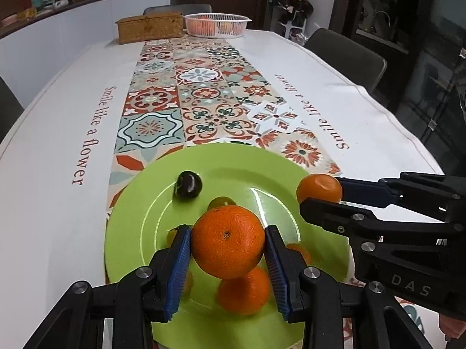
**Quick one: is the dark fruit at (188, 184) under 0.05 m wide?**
yes

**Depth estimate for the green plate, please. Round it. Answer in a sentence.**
The depth is 0.24 m.

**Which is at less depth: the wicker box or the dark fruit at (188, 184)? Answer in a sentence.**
That's the dark fruit.

